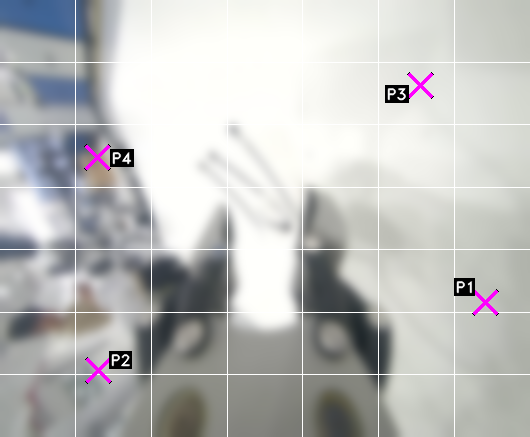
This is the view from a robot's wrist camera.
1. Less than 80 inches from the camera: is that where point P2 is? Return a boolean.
false
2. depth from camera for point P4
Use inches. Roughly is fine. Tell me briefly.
Looks like 59 inches.
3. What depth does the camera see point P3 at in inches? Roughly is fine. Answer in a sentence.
Point P3 sits about 4 inches away.
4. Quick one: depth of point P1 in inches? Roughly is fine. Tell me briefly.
4 inches, roughly.
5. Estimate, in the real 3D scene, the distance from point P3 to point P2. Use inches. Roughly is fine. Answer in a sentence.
It's about 256 inches.
